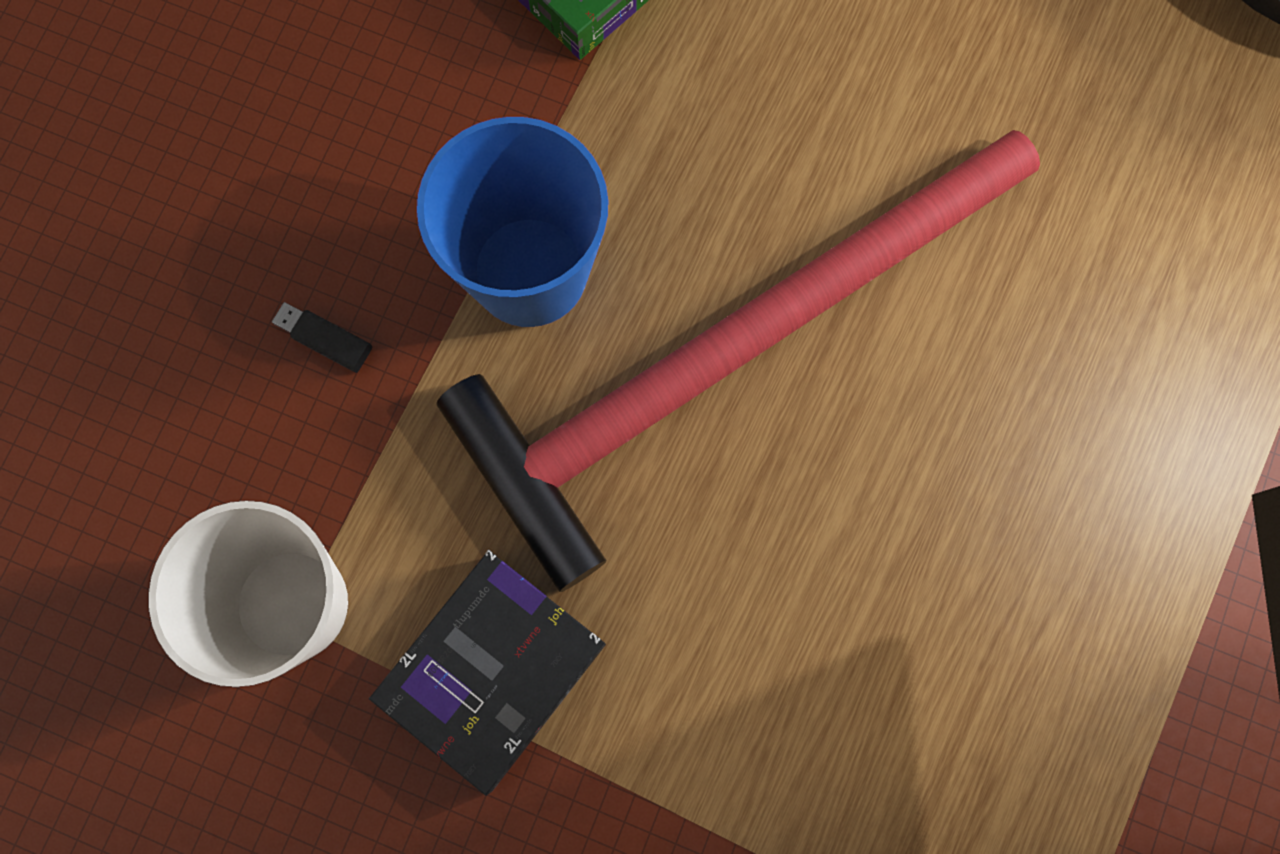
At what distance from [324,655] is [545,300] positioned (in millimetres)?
202

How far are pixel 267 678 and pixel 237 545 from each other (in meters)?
0.08

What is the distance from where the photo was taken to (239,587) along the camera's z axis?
0.59 m

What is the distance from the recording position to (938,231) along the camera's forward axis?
0.62 meters

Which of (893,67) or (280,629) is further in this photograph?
(893,67)

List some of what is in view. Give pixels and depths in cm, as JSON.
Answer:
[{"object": "cup", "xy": [515, 217], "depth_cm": 63.2}]

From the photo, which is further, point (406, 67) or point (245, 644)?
point (406, 67)

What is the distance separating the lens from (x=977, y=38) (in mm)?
662

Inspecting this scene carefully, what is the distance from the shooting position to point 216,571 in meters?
0.57

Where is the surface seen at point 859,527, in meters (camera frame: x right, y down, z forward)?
(0.108, 0.049, 0.608)

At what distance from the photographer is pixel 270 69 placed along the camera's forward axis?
2.157ft

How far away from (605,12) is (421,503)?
268 mm

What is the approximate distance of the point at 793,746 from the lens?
58.7 centimetres

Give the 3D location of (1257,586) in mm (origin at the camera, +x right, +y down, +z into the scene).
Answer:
(301, 78, 603)

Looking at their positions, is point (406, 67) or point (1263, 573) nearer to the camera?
point (1263, 573)

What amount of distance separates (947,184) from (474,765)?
0.36 meters

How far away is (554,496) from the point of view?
588 mm

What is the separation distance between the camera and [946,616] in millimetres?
599
